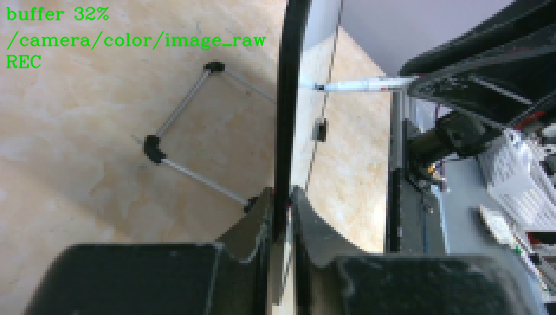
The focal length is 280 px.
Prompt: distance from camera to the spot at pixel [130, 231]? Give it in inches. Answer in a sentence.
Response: In this image, the depth of the spot at pixel [130, 231] is roughly 7.8 in.

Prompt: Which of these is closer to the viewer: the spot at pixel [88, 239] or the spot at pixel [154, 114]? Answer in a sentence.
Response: Between the spot at pixel [88, 239] and the spot at pixel [154, 114], the one more in the foreground is the spot at pixel [88, 239].

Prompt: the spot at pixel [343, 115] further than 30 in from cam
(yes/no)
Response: no

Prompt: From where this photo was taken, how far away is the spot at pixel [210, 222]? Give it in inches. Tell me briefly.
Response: The depth of the spot at pixel [210, 222] is 9.4 in.

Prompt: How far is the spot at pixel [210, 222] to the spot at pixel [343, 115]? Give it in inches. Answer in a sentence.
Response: Measured in 3D, the distance from the spot at pixel [210, 222] to the spot at pixel [343, 115] is 12.6 in.

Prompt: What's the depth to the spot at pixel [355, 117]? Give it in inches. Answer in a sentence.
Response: The camera is separated from the spot at pixel [355, 117] by 19.9 in.

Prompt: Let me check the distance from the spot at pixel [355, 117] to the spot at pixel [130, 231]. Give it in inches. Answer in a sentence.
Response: Going straight from the spot at pixel [355, 117] to the spot at pixel [130, 231] covers 16.1 in.

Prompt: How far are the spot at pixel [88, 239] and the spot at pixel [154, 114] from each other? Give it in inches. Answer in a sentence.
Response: The actual distance between the spot at pixel [88, 239] and the spot at pixel [154, 114] is close to 4.6 in.

